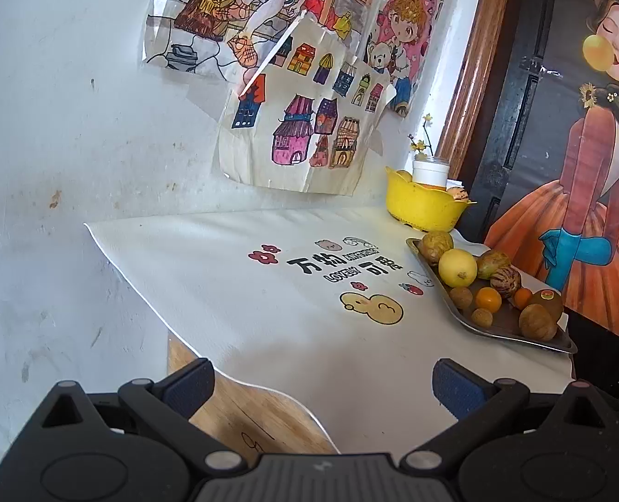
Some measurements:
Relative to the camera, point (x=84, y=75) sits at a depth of 24.8 cm.
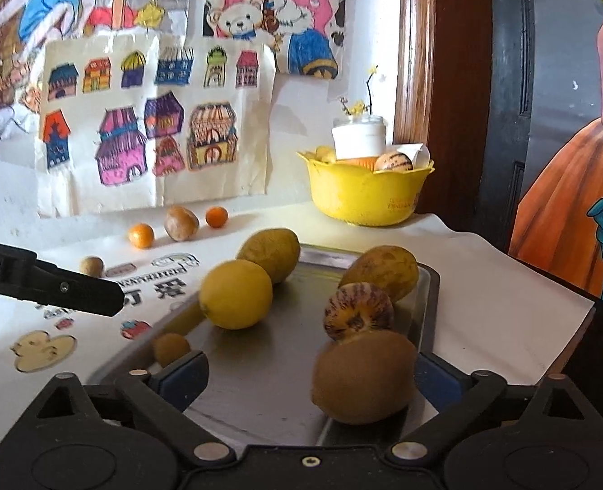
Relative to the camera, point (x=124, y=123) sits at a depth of 41.6 cm.
